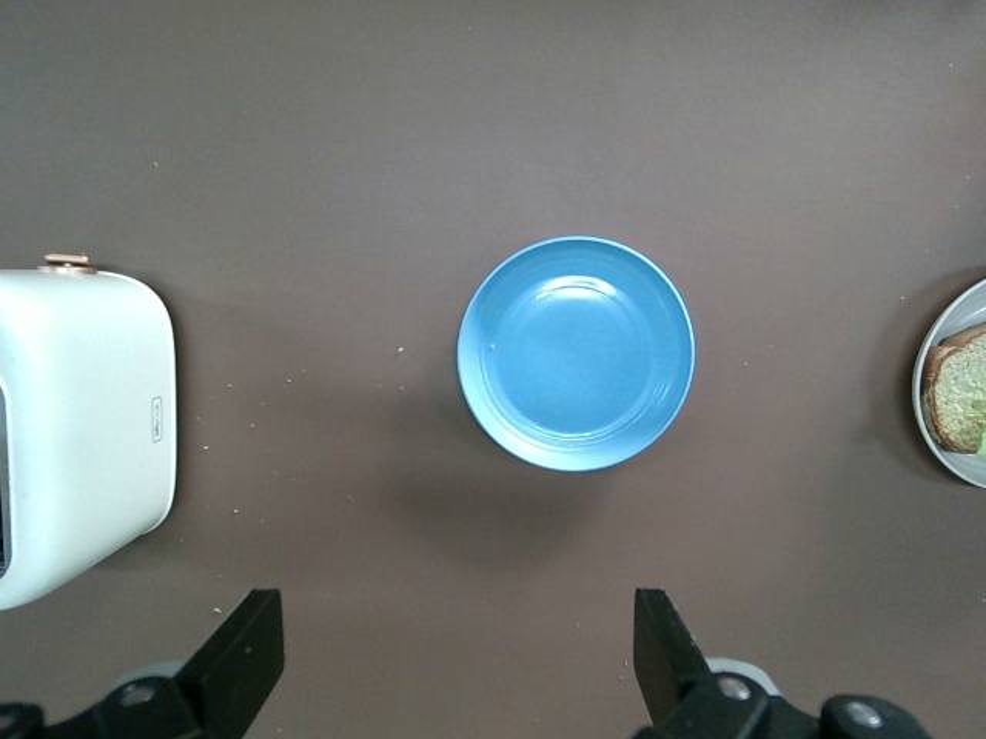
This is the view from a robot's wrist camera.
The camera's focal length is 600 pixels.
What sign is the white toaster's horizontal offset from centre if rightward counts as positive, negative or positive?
negative

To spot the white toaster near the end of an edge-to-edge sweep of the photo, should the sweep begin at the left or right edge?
right

